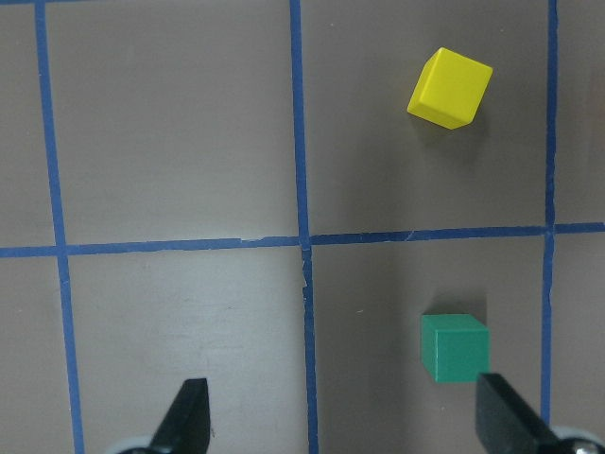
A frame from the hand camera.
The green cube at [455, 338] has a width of 6.2 cm.
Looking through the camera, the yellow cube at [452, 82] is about 36.8 cm away.
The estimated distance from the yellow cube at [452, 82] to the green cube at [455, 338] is 22.3 cm.
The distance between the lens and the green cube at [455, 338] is 39.2 cm.
